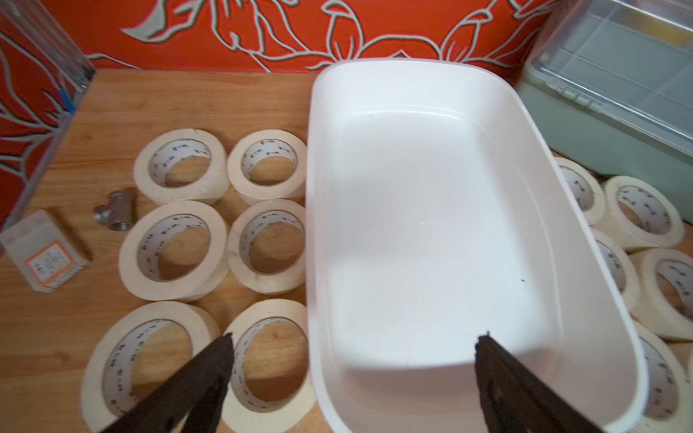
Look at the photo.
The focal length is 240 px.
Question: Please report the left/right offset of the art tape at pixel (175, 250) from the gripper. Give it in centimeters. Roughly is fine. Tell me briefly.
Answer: Maybe 23cm left.

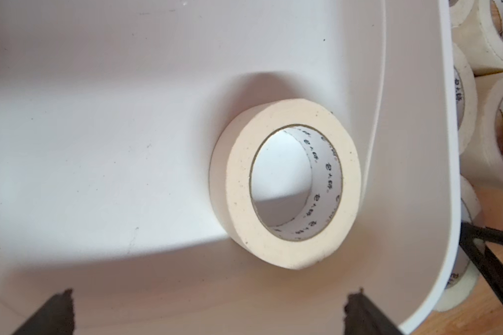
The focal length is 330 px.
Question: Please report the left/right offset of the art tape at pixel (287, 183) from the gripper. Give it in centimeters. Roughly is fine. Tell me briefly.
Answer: Maybe 7cm right.

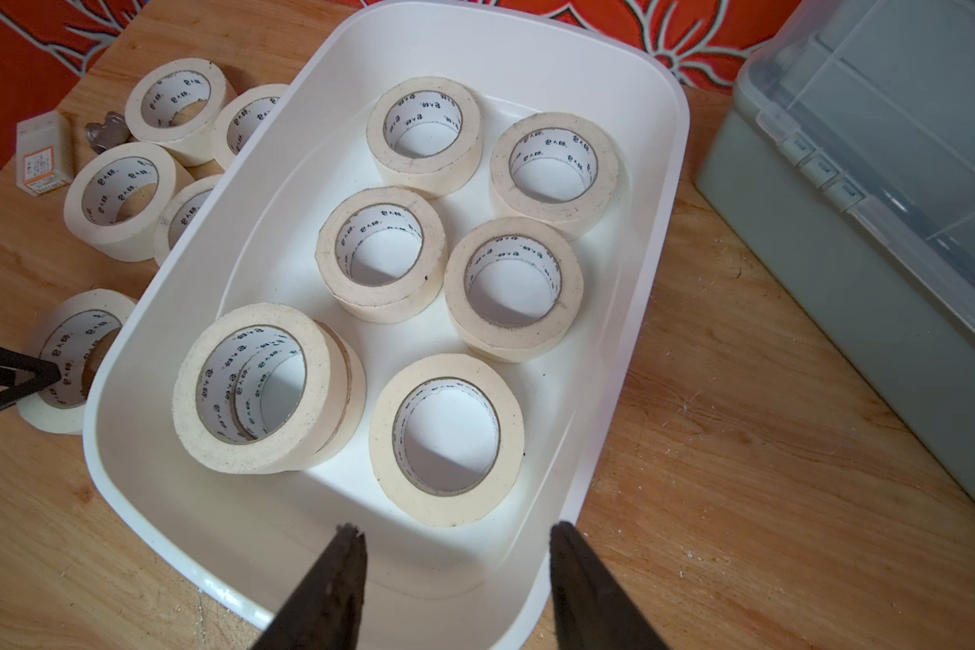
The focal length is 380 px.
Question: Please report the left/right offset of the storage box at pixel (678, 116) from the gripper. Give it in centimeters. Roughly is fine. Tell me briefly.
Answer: Maybe 17cm right.

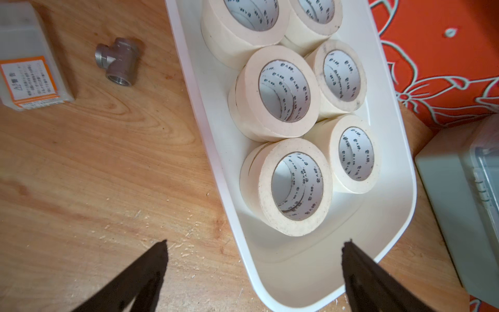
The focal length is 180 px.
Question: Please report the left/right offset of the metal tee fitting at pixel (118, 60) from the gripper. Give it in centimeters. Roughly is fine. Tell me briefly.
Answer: Maybe 16cm left.

